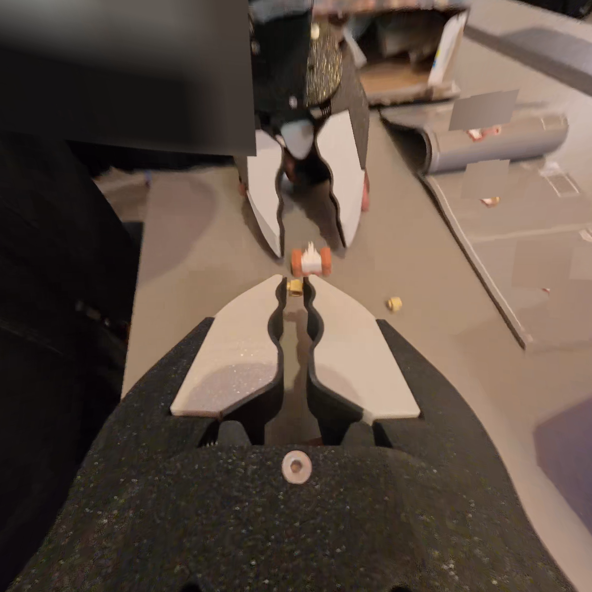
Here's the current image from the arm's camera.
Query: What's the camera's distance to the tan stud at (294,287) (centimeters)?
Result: 15.0 centimeters
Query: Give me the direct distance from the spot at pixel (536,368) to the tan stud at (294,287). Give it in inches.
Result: 6.3 inches
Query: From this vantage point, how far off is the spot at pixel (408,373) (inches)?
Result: 2.9 inches
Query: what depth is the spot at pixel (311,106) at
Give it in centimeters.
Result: 17.5 centimeters
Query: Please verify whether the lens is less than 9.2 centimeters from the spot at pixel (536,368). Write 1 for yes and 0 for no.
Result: 0
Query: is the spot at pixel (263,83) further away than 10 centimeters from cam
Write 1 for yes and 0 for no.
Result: 1
